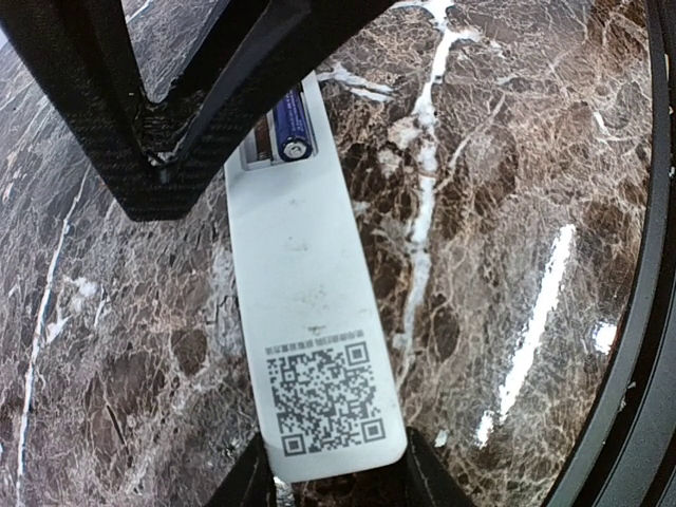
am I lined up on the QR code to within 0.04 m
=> yes
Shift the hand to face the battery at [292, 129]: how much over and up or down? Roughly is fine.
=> left 0.01 m / up 0.08 m
